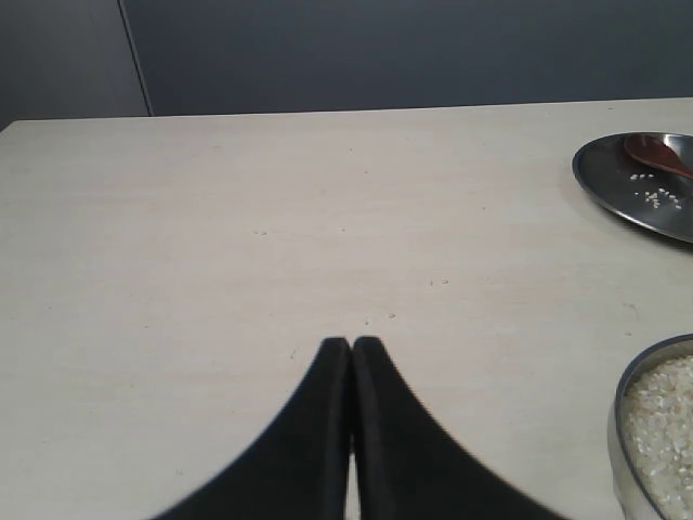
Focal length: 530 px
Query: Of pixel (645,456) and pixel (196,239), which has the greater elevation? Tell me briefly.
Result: It's pixel (645,456).
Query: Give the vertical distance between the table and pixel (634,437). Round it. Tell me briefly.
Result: Its height is 5 cm.
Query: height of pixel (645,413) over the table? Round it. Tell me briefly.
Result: It's 5 cm up.
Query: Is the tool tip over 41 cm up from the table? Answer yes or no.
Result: no
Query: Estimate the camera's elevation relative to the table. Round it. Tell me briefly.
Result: The camera is at 26 cm.
